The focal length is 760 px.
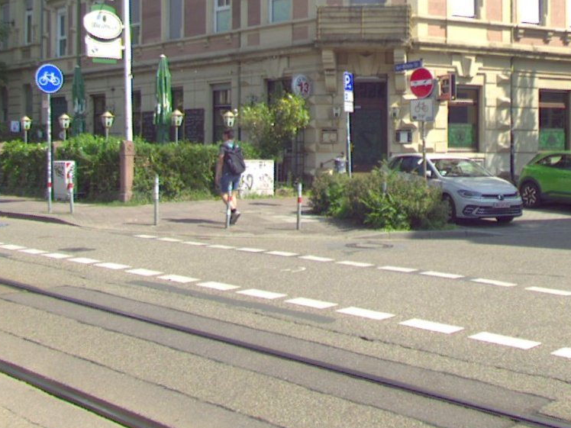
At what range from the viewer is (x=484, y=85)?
2228 centimetres

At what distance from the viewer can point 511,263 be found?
10303 mm

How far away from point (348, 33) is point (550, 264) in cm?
1188

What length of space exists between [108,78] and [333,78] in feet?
39.4

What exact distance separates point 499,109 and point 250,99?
7.67 m

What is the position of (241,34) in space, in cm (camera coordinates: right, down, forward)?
(-139, -558, 2412)

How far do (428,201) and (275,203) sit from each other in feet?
21.1

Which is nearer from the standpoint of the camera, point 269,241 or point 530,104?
point 269,241

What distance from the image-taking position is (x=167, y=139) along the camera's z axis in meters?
23.8

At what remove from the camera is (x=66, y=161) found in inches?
784

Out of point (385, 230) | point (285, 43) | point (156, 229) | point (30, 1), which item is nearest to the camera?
point (385, 230)

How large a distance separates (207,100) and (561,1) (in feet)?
39.7

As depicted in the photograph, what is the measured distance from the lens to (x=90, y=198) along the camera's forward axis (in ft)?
65.3

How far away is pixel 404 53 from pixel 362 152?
10.5ft

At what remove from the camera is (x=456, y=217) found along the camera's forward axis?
15.2 m

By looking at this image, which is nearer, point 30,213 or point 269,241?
point 269,241

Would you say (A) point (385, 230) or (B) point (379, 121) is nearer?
(A) point (385, 230)

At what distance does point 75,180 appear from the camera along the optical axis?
20.0 metres

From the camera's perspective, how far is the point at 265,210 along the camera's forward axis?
1797 centimetres

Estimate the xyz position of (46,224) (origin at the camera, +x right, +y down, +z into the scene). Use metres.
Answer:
(-4.87, 0.19, 16.08)

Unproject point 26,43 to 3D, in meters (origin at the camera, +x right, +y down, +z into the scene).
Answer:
(-11.91, -7.66, 35.27)

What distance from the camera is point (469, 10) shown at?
72.5ft

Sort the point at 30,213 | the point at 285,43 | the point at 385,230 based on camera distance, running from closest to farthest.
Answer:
the point at 385,230
the point at 30,213
the point at 285,43
